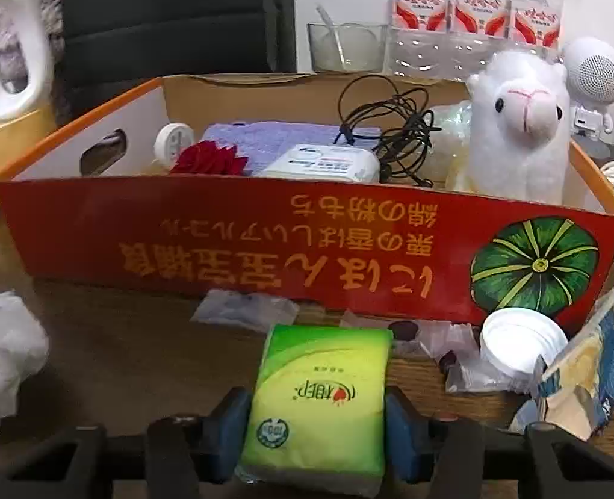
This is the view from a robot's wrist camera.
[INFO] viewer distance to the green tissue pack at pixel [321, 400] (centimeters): 13.1
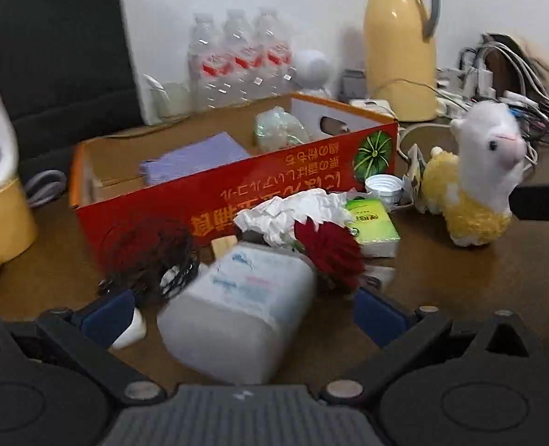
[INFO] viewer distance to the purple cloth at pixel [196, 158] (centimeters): 43.8
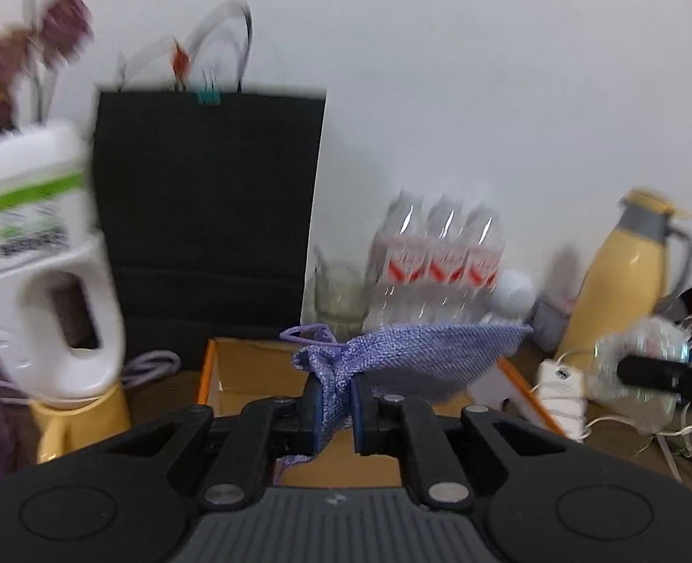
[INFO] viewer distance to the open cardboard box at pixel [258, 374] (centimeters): 40.2
